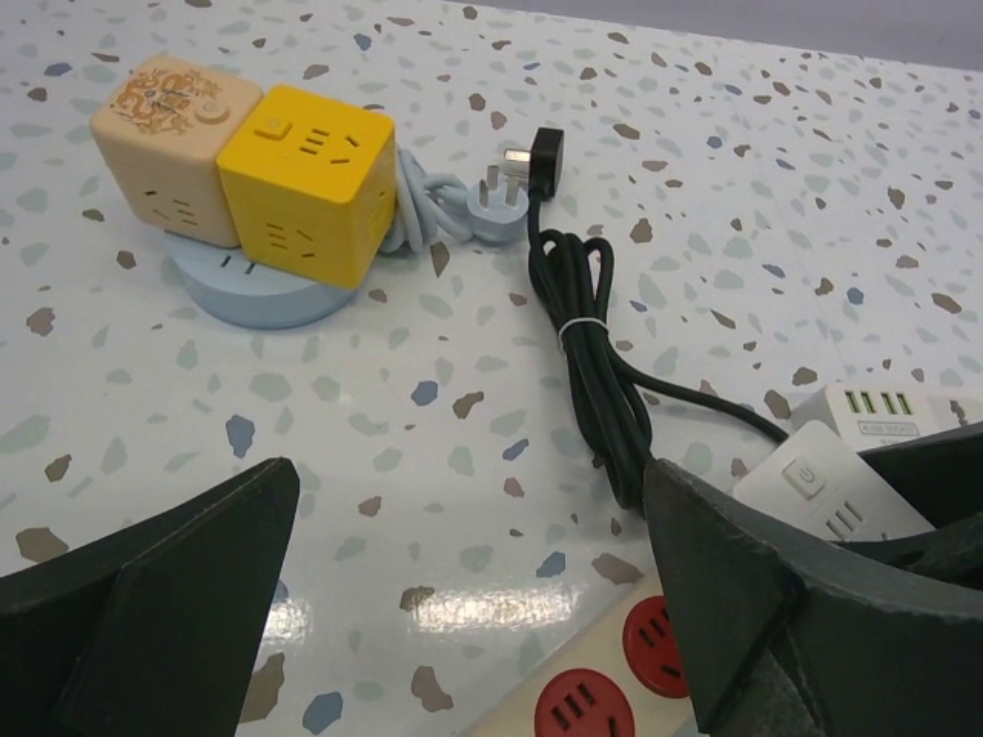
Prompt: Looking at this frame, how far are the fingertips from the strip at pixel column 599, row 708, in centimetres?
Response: 12.4cm

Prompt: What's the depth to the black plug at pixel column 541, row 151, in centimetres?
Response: 36.3cm

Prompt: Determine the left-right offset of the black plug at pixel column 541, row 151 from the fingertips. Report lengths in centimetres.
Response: 3.4cm right

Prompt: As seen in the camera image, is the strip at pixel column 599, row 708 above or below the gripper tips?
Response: below

